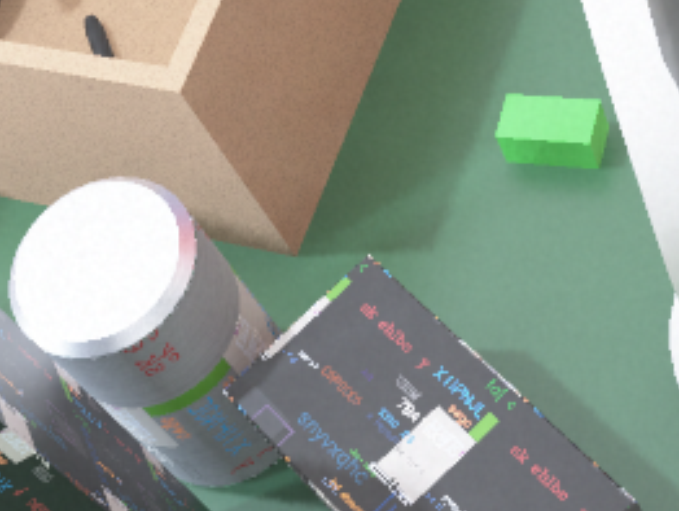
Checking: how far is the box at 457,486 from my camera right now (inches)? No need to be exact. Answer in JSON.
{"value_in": 22}
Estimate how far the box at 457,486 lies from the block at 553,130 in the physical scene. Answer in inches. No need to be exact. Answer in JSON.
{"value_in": 7}
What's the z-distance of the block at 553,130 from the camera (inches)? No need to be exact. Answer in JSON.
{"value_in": 27}
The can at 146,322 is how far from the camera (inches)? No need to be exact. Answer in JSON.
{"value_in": 23}
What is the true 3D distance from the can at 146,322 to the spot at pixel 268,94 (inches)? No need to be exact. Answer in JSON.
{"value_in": 5}
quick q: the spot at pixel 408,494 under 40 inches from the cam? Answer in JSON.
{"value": true}
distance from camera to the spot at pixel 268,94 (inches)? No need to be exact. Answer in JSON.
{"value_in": 27}
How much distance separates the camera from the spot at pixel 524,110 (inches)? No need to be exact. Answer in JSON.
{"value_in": 27}
